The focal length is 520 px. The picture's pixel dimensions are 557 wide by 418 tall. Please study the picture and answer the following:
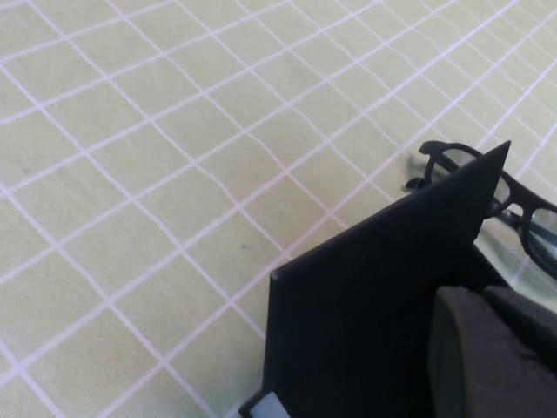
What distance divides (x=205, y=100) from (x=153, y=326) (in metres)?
0.17

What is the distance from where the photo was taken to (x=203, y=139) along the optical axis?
13.25 inches

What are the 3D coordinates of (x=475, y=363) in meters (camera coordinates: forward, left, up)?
(0.078, -0.030, -0.022)

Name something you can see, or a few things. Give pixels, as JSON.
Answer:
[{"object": "lid", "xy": [373, 286]}]

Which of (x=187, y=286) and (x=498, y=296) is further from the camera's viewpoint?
(x=187, y=286)

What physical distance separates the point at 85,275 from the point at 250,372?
0.09 metres

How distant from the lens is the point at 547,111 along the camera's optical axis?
0.50 meters

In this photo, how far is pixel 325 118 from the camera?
0.39m

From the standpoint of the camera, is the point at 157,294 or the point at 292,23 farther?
the point at 292,23

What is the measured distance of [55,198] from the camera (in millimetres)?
279

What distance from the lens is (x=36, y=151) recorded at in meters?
0.29

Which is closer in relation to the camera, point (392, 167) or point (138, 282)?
point (138, 282)

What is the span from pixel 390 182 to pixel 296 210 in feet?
0.27

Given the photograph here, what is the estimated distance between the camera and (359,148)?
1.246 ft

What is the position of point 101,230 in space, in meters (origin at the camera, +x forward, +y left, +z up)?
(0.276, 0.091, -0.007)

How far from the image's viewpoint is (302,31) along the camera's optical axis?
43.7cm

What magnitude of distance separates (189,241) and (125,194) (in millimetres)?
44

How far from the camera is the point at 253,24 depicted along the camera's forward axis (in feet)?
1.38
